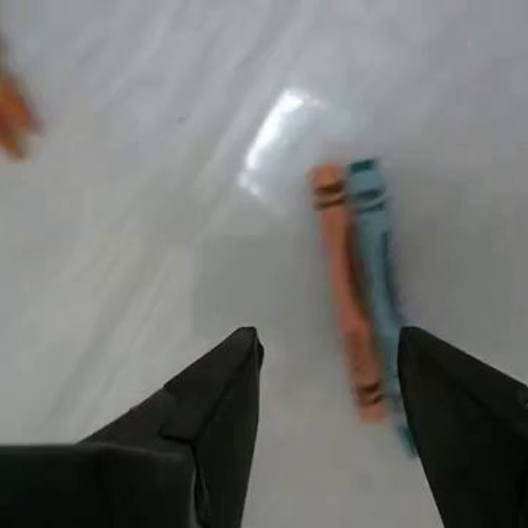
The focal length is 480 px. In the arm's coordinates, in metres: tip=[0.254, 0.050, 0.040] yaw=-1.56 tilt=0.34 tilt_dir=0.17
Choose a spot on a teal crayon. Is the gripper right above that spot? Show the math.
Teal crayon: at (374, 263)
Going straight down, the gripper lands at: (325, 332)
Gap right in the picture ≈ 0.013 m
Gap up in the picture ≈ 0.020 m
Picture right, in the arm's axes = (cos(yaw), sin(yaw)) = (cos(-1.56), sin(-1.56)) = (0.011, -1.000)
Picture up, in the arm's axes = (-sin(yaw), cos(yaw)) = (1.000, 0.011)
Move = gap right × picture right + gap up × picture up = 0.013 × (0.011, -1.000) + 0.020 × (1.000, 0.011) = (0.020, -0.013) m
Target = tip + move = (0.254, 0.050) + (0.020, -0.013) = (0.274, 0.037) m
Distance to move = √(0.020² + (-0.013)²) = 0.024 m
Lined up (within 0.02 m)? 0.024 ≥ 0.02, so no
